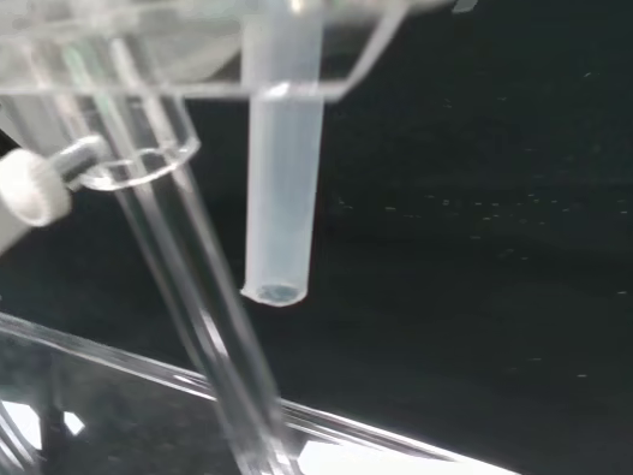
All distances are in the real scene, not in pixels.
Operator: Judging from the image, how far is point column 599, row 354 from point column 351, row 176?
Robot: Estimated: 0.216 m.
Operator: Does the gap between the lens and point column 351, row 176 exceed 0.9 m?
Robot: no
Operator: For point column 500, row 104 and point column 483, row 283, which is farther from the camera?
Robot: It would be point column 500, row 104.
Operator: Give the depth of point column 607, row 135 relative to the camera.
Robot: Roughly 0.421 m.
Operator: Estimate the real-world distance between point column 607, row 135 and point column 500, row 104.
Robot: Just about 0.089 m.
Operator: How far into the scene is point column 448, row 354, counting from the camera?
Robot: 0.305 m, roughly.
